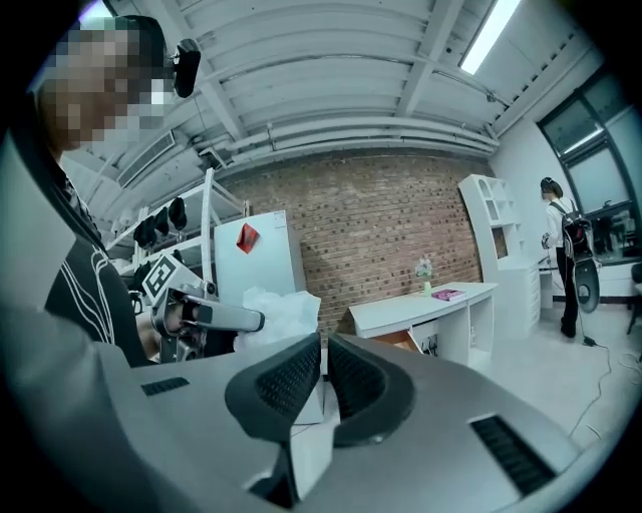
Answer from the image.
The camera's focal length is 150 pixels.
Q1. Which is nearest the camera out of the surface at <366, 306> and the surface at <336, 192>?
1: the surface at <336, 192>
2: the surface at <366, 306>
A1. 2

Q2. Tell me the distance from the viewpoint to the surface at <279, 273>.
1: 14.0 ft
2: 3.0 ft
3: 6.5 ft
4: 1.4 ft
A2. 2

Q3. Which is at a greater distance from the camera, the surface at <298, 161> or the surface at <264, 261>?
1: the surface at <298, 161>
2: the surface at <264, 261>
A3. 1

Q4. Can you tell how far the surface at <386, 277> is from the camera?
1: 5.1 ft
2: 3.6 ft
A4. 1

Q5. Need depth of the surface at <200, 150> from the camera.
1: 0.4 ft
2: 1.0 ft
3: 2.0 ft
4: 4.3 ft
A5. 4

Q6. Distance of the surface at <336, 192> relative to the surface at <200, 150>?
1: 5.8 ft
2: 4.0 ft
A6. 1

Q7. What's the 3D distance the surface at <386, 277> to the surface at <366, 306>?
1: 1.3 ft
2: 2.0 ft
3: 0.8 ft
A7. 1

